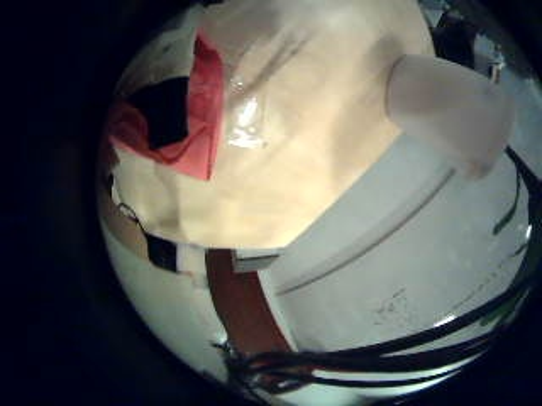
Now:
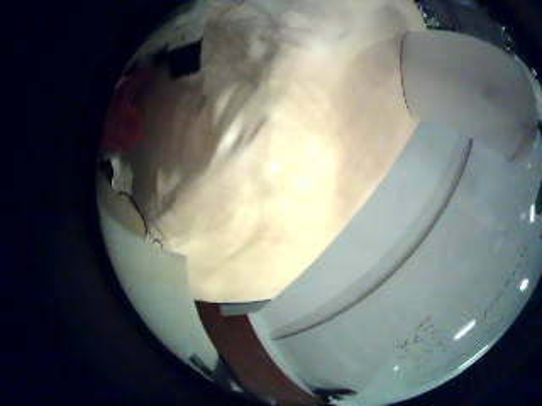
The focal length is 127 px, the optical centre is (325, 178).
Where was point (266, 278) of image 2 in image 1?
[284, 227]
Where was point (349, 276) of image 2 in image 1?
[344, 240]
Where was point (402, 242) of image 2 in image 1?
[390, 218]
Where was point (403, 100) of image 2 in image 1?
[387, 117]
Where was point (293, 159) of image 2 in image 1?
[307, 163]
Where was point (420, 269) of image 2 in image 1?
[402, 245]
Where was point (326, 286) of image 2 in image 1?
[325, 246]
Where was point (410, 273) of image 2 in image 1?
[393, 245]
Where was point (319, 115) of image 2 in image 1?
[320, 142]
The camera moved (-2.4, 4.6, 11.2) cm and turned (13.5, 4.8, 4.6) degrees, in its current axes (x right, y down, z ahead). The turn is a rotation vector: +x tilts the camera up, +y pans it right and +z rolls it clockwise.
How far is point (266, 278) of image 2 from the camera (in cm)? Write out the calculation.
Match in image 1: (284, 227)
Lens distortion: too large to triangulate
Depth by eye ≈ 18.4 cm
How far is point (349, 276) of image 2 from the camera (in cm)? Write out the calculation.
Match in image 1: (344, 240)
Lens distortion: too large to triangulate
Depth by eye ≈ 57.0 cm
